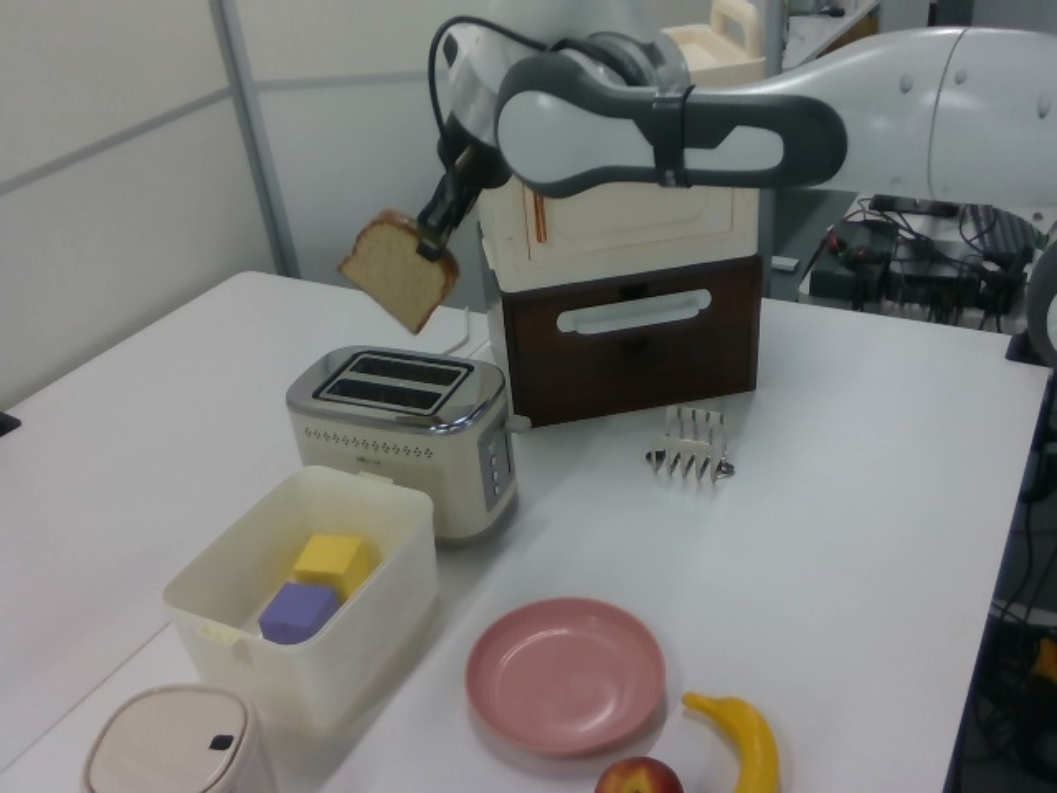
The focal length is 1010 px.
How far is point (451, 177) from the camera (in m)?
0.913
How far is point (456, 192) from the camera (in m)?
0.922
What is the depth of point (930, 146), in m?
0.630
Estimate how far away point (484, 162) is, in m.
0.891
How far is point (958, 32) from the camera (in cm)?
63.8
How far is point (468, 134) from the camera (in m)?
0.882
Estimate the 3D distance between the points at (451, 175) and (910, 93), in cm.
41.8
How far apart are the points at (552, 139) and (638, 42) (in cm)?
12.2
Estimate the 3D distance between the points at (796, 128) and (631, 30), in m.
0.188
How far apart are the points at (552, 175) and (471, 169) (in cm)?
18.4
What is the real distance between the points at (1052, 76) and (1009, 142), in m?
0.042
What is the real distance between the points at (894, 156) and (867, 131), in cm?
2.4
